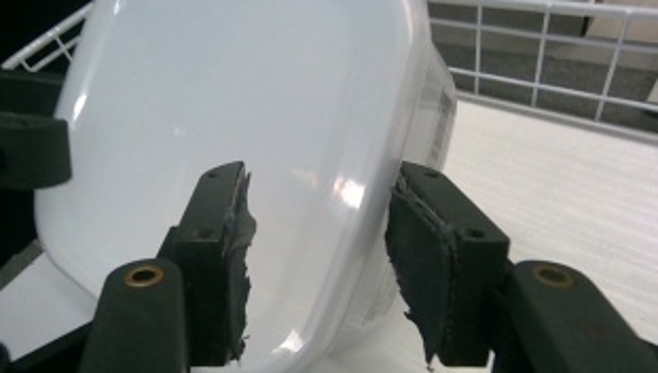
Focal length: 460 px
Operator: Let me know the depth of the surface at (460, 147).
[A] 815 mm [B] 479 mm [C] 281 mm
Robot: B
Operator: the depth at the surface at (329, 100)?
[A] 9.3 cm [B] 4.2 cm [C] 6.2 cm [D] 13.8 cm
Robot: D
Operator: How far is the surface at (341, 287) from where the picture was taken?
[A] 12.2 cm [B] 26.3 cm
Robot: A
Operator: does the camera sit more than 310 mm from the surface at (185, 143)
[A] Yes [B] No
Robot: B
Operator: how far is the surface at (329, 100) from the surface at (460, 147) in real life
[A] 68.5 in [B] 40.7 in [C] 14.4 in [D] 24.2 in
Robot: C
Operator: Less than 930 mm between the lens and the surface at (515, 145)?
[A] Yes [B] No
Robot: A
